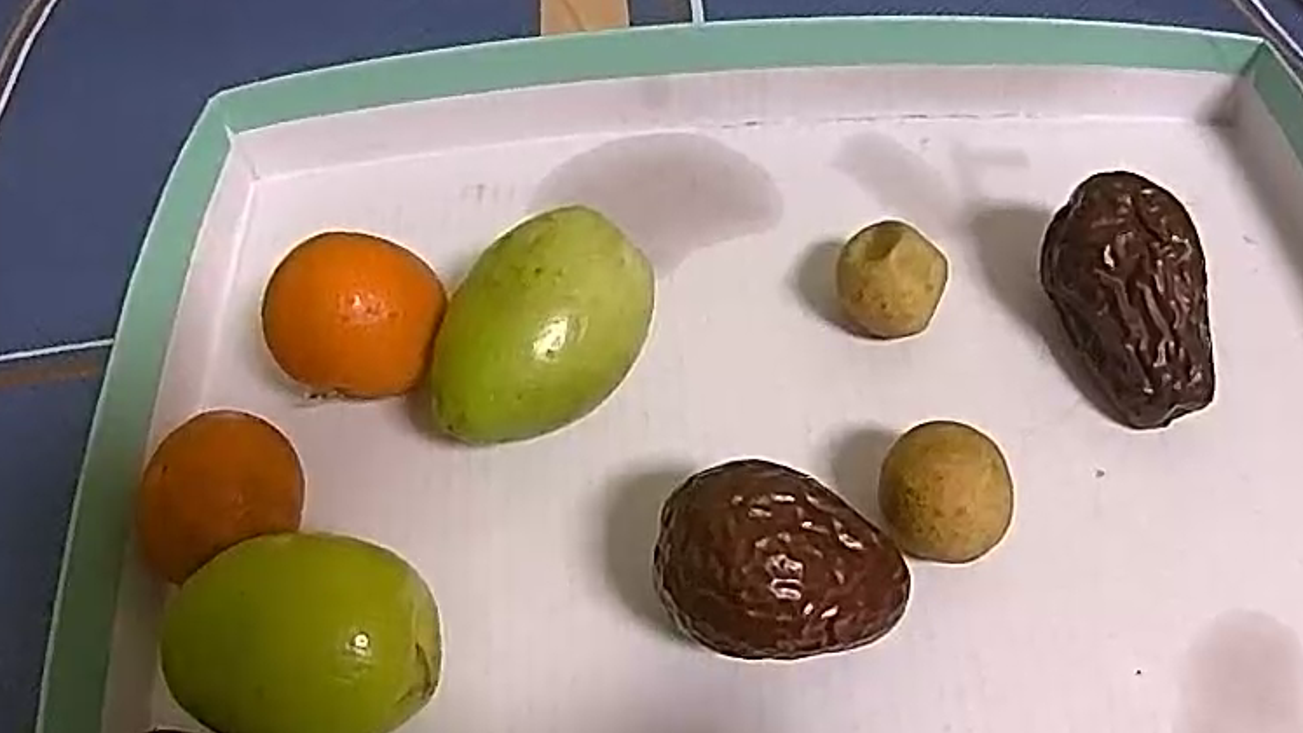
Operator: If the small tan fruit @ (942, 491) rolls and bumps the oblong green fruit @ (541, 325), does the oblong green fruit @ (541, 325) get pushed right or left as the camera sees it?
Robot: left
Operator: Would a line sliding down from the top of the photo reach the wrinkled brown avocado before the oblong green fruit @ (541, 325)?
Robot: no
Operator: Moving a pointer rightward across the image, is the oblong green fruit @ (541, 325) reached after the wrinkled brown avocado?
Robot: no
